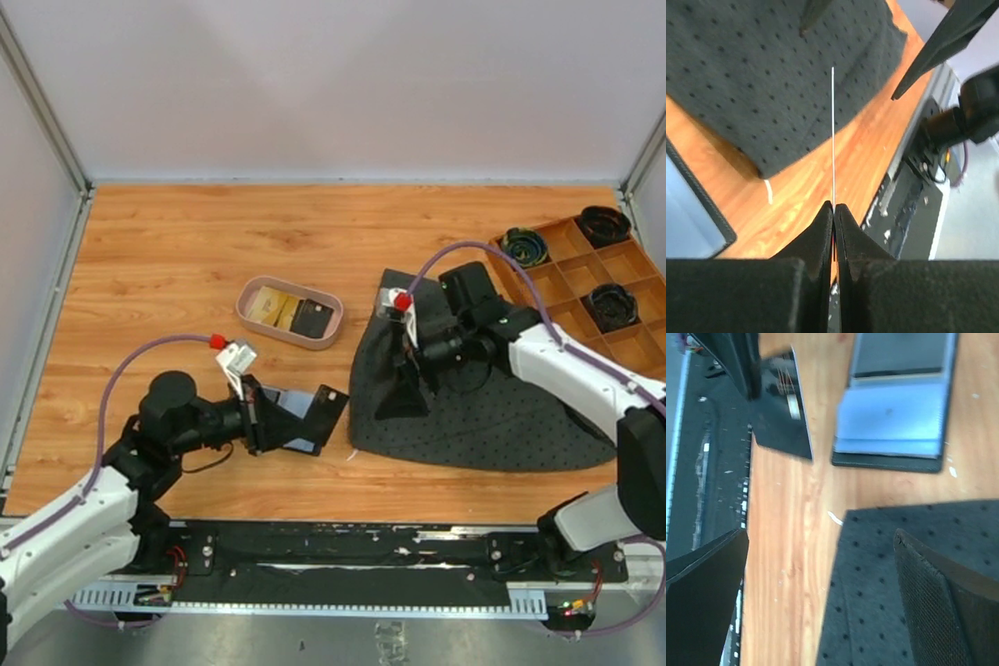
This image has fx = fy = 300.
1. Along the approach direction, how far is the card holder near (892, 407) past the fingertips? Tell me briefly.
Still 15.4 centimeters.
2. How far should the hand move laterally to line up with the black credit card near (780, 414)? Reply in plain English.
For the black credit card near (780, 414): 2.1 centimeters to the left.
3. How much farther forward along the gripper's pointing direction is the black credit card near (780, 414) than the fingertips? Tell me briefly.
6.3 centimeters or so.
